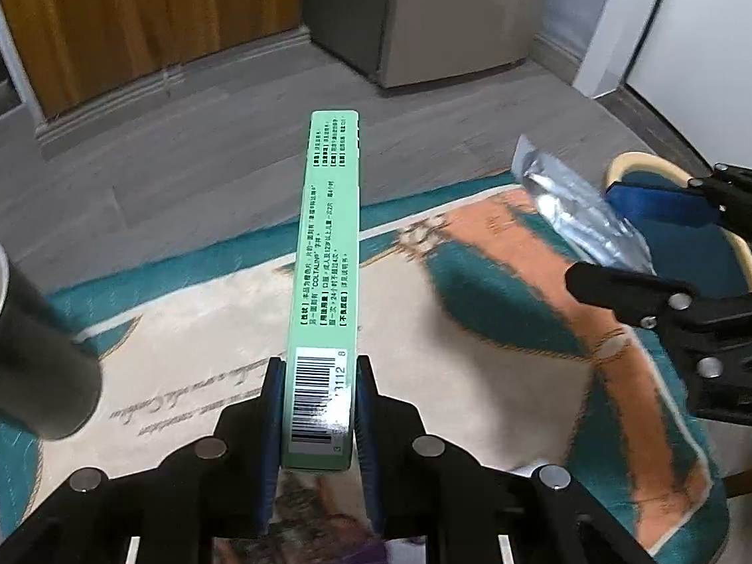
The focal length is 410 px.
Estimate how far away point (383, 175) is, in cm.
67.6
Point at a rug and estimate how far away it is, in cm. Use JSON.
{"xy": [206, 344], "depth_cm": 25.5}
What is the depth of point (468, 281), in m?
0.287
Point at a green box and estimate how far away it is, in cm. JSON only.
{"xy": [328, 264], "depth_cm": 12.3}
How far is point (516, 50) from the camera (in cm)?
88.7
